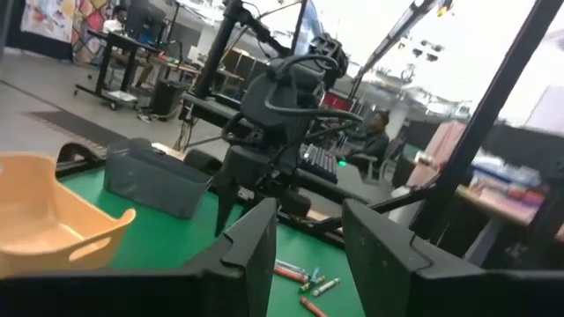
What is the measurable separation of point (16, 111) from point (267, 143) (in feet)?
11.324

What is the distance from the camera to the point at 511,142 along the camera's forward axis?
90.93 inches

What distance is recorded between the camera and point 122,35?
3.842 meters

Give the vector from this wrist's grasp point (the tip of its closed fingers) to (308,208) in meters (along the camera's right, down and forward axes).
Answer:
(0.023, 0.045, 0.282)

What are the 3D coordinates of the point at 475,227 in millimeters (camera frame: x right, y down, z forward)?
(1463, 510, 2167)

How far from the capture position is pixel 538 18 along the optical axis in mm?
557

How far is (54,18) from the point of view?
4379 millimetres

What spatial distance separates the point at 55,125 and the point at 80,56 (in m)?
2.860

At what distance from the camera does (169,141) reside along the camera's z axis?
3.602 m

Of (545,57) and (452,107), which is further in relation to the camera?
(452,107)

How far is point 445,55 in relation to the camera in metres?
4.080

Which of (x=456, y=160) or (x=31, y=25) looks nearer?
(x=456, y=160)

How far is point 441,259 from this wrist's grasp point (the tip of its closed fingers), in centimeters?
5.3

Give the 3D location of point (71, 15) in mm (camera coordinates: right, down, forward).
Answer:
(-3419, -2344, 4535)

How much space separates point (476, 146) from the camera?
0.614 metres

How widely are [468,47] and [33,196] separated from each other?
4.779 m

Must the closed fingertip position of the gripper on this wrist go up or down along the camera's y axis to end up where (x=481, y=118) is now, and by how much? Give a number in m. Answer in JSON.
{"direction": "up", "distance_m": 0.110}

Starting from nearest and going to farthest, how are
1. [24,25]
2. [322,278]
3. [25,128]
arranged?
[322,278], [25,128], [24,25]

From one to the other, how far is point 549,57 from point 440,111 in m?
1.368

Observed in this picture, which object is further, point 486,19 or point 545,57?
point 486,19

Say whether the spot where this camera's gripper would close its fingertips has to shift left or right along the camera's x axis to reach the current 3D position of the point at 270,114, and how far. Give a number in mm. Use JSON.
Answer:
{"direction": "left", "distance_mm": 26}

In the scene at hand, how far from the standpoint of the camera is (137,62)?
4372 mm

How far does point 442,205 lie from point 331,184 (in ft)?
1.360

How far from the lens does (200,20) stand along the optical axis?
478.0 cm

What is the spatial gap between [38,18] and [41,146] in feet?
10.804

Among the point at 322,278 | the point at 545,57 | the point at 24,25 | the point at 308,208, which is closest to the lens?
the point at 308,208

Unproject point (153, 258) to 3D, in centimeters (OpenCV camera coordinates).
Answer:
(-19.5, 14.5, 42.3)
